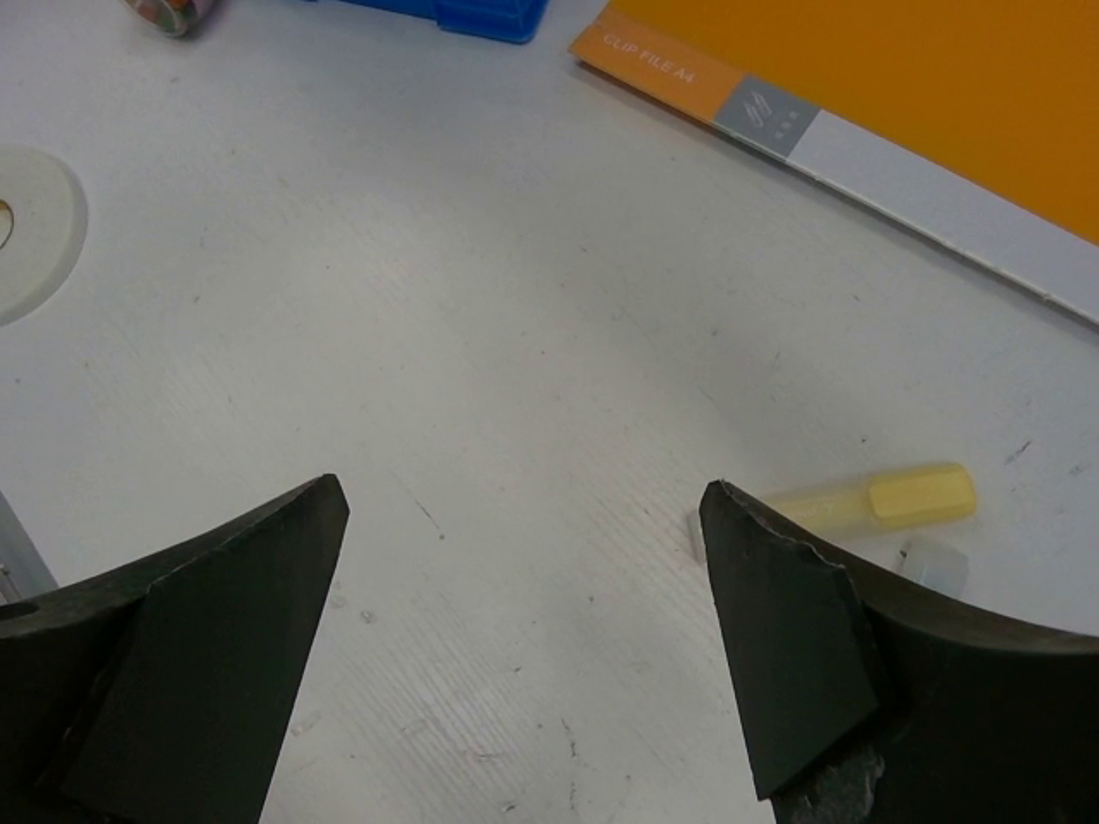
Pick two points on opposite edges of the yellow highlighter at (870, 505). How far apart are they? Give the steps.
Physical size ≈ 2.5 cm
Edges: (866, 475), (875, 535)
Size in pixels = sqrt((875 - 866)^2 + (535 - 475)^2) = 61 px
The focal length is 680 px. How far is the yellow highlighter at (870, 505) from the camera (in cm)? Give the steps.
Distance from the camera = focal length * physical size / size in pixels = 680 * 2.5 / 61 = 27.9 cm
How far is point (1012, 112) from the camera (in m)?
0.321
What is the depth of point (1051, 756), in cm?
5.2
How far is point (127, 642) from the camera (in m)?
0.074
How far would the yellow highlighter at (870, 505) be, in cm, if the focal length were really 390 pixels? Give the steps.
Distance from the camera = focal length * physical size / size in pixels = 390 * 2.5 / 61 = 16.0 cm
